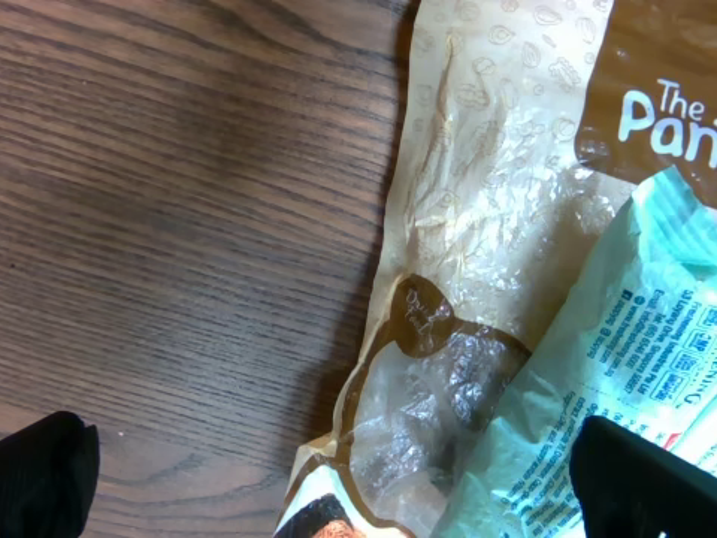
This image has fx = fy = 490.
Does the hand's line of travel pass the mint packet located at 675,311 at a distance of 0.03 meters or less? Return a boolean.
false
